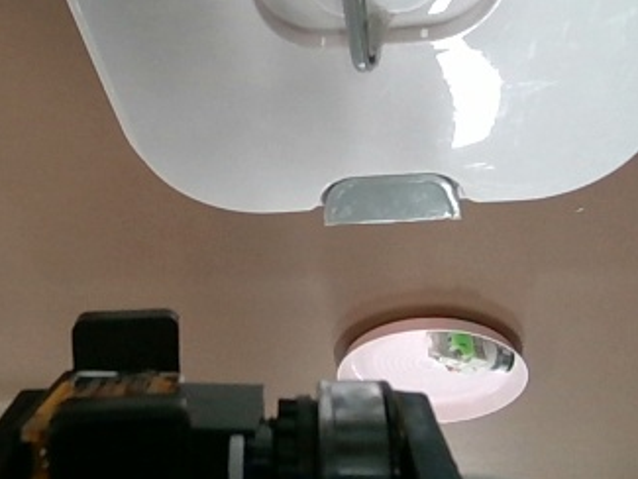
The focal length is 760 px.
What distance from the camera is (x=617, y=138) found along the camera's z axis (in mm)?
324

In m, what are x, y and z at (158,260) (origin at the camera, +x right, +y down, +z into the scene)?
(-0.141, 0.017, 0.662)

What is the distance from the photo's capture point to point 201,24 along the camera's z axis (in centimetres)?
28.5

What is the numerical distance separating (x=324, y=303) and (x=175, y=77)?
1.392 feet

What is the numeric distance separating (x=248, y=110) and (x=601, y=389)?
0.623 meters

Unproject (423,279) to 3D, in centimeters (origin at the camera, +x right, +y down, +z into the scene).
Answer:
(8.9, 3.3, 67.1)

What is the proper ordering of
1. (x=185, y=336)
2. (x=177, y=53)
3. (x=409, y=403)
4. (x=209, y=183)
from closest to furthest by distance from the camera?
1. (x=409, y=403)
2. (x=177, y=53)
3. (x=209, y=183)
4. (x=185, y=336)

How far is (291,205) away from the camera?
365 mm

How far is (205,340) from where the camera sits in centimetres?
76.5

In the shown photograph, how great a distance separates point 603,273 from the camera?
658mm

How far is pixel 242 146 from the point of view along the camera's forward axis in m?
0.335

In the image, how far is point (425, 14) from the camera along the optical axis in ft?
0.919

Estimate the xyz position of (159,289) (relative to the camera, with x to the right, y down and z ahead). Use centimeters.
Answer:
(-14.6, 4.5, 69.8)

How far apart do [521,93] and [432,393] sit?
518mm

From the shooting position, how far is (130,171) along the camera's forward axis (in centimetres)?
57.3

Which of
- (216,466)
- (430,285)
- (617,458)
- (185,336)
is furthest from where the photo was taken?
(617,458)

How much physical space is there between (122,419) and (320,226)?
506 millimetres

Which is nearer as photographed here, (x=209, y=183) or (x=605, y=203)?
(x=209, y=183)

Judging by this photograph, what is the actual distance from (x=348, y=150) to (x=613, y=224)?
1.139 ft

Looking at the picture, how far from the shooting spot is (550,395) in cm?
83.0

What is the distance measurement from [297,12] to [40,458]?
0.192m

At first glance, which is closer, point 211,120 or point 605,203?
point 211,120

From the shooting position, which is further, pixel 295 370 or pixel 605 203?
pixel 295 370
